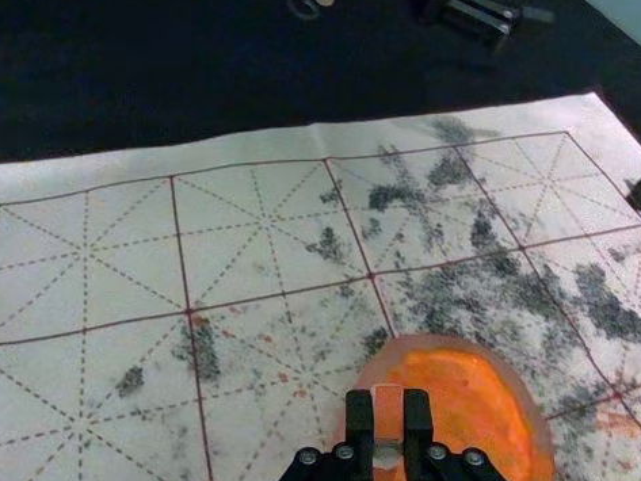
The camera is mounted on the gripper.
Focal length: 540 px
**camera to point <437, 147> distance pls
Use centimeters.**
37.9 centimeters.

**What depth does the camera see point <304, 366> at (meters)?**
0.261 meters.

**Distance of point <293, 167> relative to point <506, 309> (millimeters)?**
161 millimeters.

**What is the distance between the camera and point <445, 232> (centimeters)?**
32.5 centimeters.

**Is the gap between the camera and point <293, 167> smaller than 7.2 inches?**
No.

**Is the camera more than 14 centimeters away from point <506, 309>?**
Yes.

